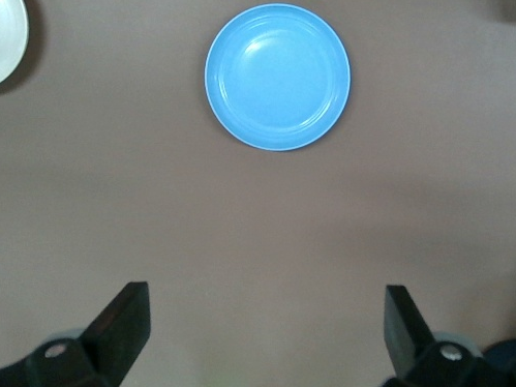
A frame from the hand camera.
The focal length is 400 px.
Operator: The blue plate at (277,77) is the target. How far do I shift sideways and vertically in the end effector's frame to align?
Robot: Left 0.5 inches, then up 4.4 inches.
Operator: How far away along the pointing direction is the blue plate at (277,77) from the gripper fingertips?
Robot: 16.4 inches.
